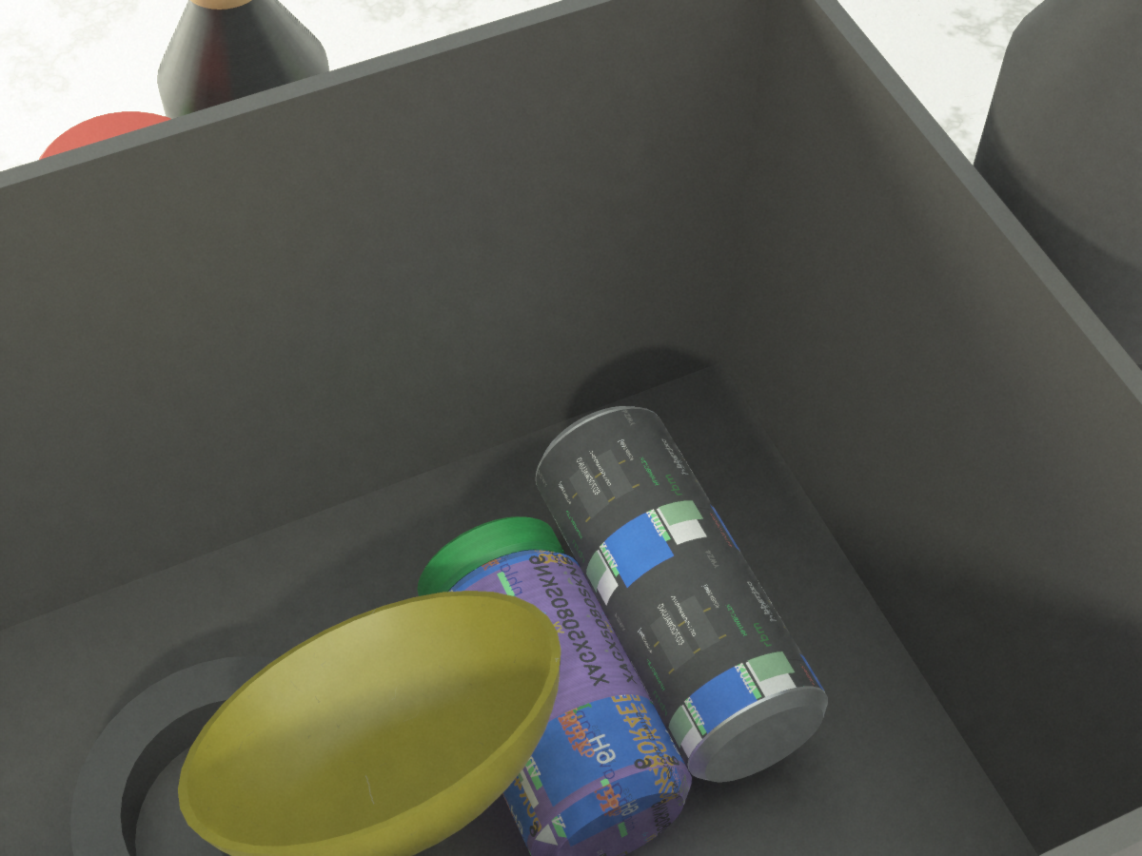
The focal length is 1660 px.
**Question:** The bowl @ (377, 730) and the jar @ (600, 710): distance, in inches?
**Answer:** 3.0 inches

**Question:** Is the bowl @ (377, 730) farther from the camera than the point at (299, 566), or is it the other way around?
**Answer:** The point at (299, 566)

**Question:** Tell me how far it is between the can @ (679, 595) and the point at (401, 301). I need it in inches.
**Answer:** 5.6 inches

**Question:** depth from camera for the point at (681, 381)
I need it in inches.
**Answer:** 27.7 inches

